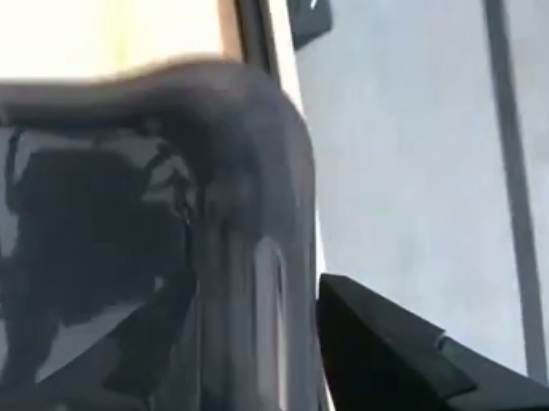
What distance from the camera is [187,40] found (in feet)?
0.77

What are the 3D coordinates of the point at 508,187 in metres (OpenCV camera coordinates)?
(0.657, -0.053, 1.557)

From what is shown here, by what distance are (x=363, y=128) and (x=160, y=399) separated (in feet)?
4.44

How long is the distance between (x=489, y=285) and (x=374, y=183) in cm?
47.5

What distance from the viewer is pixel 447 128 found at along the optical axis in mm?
1474

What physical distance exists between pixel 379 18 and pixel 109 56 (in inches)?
50.40

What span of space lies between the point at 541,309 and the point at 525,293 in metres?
0.08

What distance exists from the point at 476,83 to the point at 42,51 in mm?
1472

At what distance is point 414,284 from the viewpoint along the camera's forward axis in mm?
1458

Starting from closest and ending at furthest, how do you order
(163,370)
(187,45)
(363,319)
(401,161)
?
(163,370)
(363,319)
(187,45)
(401,161)

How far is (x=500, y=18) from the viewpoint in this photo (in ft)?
4.98

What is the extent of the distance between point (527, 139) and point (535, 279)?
1.330 feet

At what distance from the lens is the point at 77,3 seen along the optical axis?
0.21m

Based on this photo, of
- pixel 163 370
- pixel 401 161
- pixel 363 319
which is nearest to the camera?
pixel 163 370

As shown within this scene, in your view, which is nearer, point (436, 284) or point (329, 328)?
point (329, 328)

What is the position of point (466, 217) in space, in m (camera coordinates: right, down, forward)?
(0.528, 0.033, 1.515)

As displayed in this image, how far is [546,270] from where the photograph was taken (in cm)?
161.0

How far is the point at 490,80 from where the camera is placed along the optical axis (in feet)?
4.98

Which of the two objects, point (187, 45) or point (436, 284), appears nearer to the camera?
point (187, 45)

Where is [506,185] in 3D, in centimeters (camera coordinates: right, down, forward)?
(65.2, -5.7, 155.7)

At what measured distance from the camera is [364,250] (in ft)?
4.58

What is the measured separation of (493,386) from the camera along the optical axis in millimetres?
66

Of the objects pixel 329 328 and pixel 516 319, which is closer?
pixel 329 328
